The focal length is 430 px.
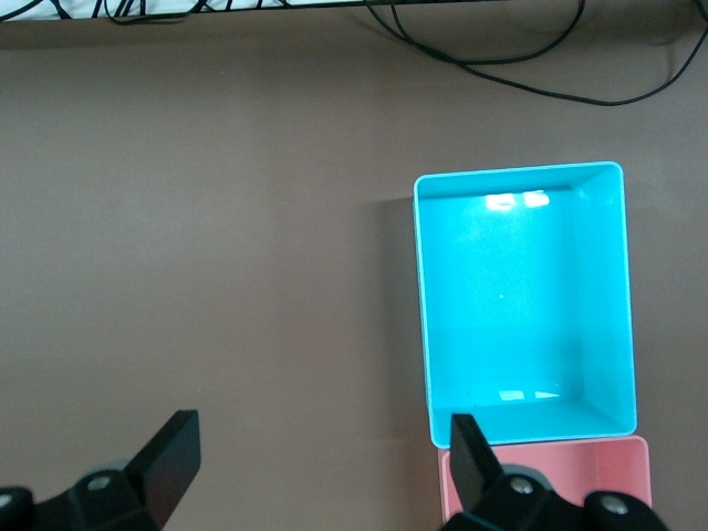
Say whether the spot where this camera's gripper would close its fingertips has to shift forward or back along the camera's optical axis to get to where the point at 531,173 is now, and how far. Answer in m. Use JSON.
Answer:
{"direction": "forward", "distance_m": 0.338}

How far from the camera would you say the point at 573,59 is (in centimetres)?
58.3

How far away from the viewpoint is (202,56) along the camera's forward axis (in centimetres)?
59.6

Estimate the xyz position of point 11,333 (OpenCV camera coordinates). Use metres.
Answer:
(-0.493, 0.095, 0.606)

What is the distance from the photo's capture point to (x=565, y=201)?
0.586m

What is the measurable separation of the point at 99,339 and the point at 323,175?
0.394m

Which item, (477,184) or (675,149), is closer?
(477,184)

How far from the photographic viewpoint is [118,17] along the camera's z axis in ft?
1.962

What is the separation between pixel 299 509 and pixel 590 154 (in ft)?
2.095

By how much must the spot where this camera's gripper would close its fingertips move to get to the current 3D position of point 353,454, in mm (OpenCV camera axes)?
(6, 202, 433)

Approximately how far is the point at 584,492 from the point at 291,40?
2.442 ft

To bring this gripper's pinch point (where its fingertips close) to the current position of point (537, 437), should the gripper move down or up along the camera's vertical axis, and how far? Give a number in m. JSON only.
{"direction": "down", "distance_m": 0.141}

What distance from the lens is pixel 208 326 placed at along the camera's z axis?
1.967ft

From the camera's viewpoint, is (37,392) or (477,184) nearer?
(477,184)

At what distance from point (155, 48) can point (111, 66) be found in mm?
69

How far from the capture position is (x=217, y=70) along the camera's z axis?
59.5 cm

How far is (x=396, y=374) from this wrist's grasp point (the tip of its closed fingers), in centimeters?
44.4

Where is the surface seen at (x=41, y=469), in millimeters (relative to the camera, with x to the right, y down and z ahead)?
(-450, 289, 606)

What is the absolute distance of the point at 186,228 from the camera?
1.965 feet

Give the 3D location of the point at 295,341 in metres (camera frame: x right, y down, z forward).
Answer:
(-0.085, 0.103, 0.597)

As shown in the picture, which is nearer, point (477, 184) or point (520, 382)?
point (477, 184)

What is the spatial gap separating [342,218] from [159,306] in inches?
11.25

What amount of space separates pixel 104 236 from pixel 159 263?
8.9cm

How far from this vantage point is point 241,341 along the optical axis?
0.598m

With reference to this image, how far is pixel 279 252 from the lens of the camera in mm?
596
